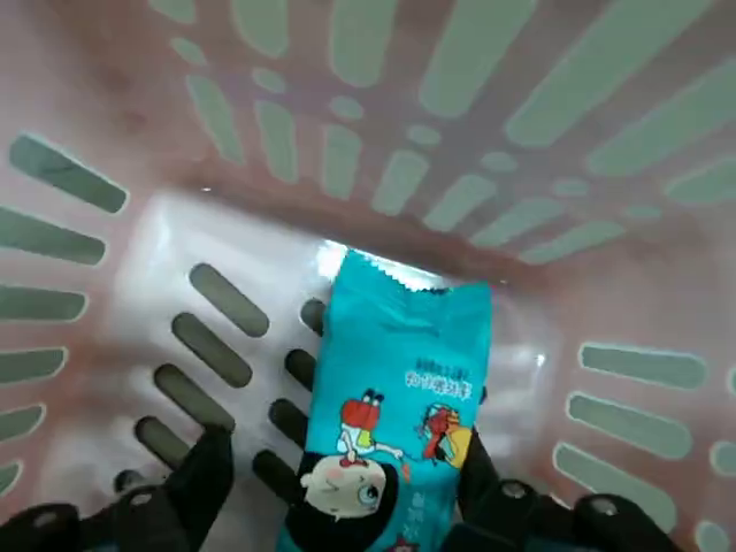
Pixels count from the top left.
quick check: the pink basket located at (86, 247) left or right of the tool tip Left.
